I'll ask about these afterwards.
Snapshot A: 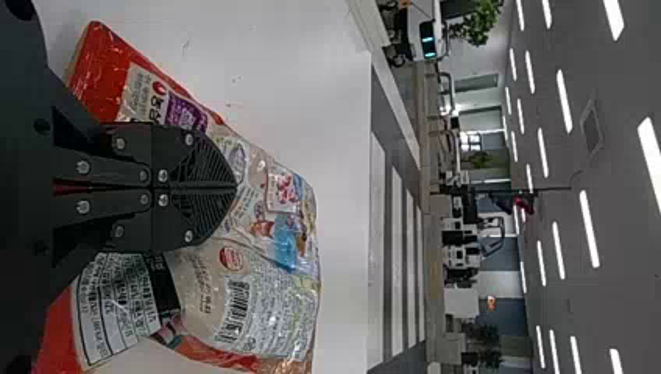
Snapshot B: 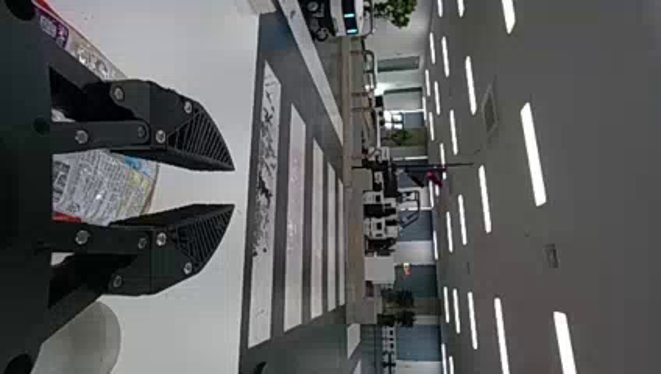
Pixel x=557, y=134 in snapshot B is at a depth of 3.46m.
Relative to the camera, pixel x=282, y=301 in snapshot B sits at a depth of 3.03m.
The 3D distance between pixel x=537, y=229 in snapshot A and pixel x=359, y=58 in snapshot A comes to 10.75m.
